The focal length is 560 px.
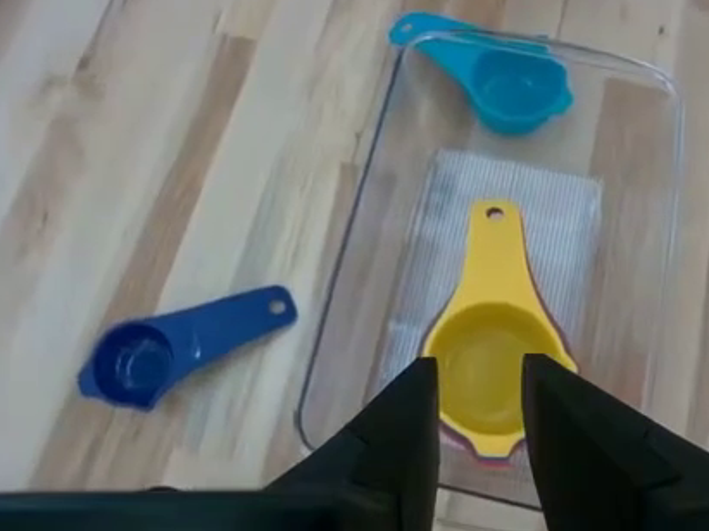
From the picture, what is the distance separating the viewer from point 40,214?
435 millimetres

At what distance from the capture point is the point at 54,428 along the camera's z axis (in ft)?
1.27

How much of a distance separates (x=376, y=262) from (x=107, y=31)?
0.961 ft

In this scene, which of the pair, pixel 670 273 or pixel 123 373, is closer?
pixel 670 273

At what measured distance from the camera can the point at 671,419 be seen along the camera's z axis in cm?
32.7

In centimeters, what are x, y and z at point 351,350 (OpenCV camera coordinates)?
(-0.1, 5.7, 37.2)

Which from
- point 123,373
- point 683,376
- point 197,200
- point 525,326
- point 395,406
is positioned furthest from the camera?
point 197,200

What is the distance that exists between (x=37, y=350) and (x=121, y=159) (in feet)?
0.48

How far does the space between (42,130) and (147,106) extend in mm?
81

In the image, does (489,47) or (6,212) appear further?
(6,212)

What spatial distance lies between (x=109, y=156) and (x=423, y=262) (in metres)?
0.25

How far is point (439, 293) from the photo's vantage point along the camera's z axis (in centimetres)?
37.4

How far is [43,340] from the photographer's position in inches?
16.01

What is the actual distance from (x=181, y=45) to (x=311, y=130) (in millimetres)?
131

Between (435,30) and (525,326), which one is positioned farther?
(435,30)

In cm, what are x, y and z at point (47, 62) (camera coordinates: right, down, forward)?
(-23.8, -15.8, 47.5)

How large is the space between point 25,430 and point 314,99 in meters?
0.30

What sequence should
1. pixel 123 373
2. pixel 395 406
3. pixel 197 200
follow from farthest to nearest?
pixel 197 200 → pixel 123 373 → pixel 395 406

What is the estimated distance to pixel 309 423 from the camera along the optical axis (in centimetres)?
36.3

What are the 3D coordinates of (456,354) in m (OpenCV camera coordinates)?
(0.059, 0.051, 0.314)

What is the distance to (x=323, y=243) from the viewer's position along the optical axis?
39.7cm

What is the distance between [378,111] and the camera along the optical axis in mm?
421

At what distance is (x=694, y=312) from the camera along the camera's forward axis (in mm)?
343
